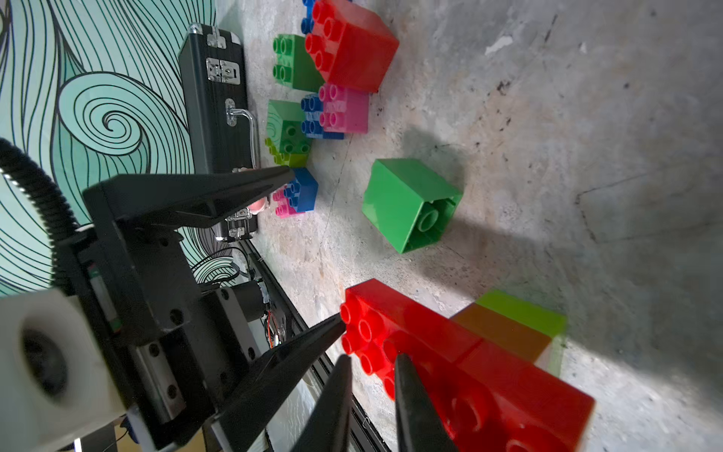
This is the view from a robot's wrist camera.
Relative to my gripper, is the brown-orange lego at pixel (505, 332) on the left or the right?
Right, I think.
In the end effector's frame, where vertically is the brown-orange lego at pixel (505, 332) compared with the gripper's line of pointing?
About 1.0 cm up.
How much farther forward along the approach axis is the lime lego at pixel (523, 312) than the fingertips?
About 1.9 cm.
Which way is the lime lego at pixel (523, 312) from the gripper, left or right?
I'm going with right.
